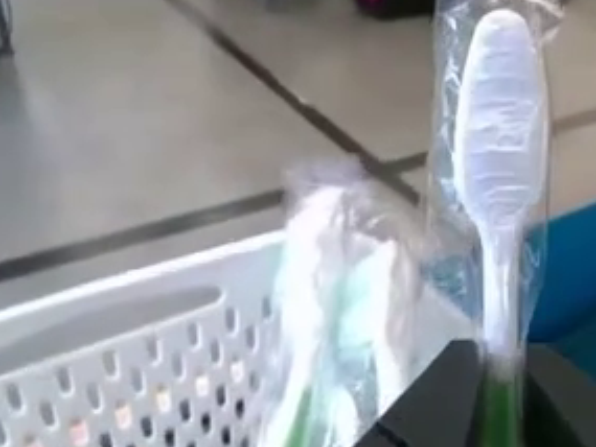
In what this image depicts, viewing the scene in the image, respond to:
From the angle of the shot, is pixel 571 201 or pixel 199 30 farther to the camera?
pixel 199 30

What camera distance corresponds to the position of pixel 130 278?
0.172 metres

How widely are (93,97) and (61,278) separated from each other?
97.4 cm

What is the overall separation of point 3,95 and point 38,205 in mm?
697

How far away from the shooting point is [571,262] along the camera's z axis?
253 millimetres

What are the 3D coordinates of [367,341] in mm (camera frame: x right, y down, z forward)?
(16, 28, 157)

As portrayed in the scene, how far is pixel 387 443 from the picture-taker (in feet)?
0.228

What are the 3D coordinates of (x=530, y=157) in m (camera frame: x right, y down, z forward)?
(0.039, -0.011, 0.109)

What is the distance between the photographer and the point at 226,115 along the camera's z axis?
238.5 centimetres

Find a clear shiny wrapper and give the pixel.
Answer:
(484, 199)

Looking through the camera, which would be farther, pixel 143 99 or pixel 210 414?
pixel 143 99

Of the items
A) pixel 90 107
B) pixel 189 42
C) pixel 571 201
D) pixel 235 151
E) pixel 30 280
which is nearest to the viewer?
pixel 30 280

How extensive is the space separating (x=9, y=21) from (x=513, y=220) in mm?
3163

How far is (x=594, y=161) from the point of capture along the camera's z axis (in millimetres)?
2212

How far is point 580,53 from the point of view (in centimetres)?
303.5

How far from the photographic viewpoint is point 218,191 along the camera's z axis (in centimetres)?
199.2

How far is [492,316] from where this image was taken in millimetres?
104

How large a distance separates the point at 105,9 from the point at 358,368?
3.234 metres
